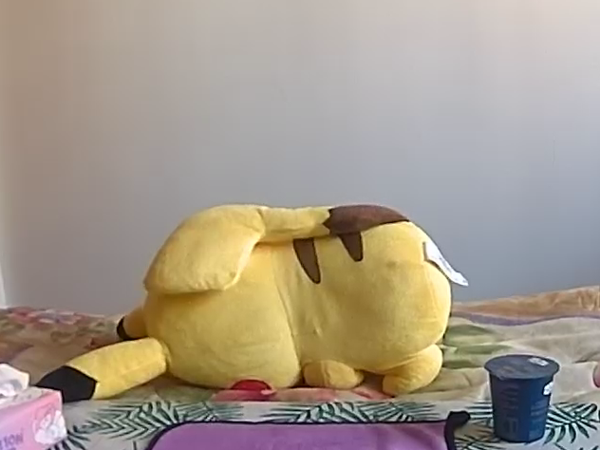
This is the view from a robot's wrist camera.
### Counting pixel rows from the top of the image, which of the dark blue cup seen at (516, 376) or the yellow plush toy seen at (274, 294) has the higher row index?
the dark blue cup

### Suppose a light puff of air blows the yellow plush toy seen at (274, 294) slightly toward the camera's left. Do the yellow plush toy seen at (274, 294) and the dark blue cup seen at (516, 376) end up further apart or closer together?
further apart

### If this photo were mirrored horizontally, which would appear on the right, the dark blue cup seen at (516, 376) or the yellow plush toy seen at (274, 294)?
the yellow plush toy

